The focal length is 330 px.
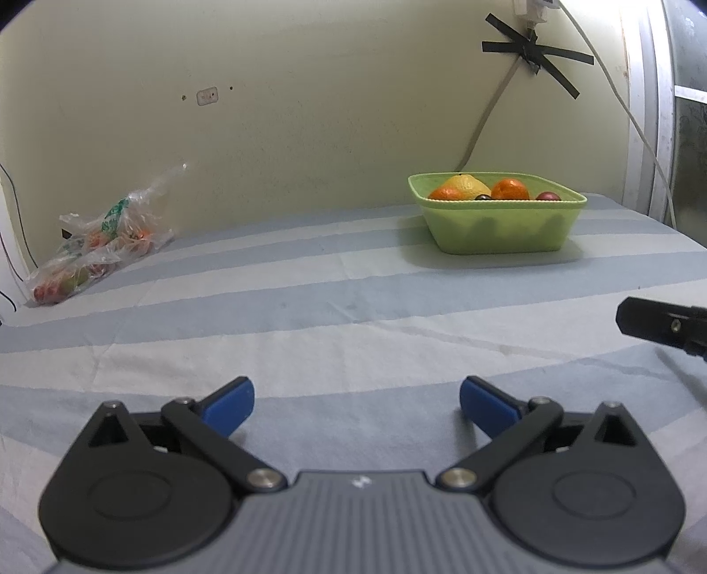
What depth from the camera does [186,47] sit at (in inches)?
12.57

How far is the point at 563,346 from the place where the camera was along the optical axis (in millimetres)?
171

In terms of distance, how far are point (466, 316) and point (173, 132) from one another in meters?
0.480

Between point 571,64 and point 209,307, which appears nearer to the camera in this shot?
point 209,307

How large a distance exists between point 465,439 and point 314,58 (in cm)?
47.5

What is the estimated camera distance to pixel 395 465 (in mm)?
128

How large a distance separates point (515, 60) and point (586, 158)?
8.68 inches

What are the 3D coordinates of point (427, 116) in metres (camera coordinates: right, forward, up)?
(0.097, 0.416, 0.273)

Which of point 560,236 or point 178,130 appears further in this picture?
point 178,130

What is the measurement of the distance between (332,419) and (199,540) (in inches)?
4.59

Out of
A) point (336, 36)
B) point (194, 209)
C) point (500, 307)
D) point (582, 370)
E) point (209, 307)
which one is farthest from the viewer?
point (194, 209)

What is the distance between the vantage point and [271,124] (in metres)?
0.408

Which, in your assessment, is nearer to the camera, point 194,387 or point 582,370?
point 582,370

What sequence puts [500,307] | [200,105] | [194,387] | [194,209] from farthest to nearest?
1. [194,209]
2. [200,105]
3. [500,307]
4. [194,387]

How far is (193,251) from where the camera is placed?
1.321 ft

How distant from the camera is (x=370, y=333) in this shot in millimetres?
208

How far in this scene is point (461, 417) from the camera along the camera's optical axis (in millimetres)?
145

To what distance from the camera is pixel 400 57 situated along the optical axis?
36.6cm

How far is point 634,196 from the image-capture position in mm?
455

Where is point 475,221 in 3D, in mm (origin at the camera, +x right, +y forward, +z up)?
(97, 260, 70)

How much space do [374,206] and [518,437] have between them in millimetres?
453

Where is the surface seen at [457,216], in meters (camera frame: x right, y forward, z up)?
(0.080, 0.259, 0.073)

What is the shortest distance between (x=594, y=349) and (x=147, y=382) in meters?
0.290
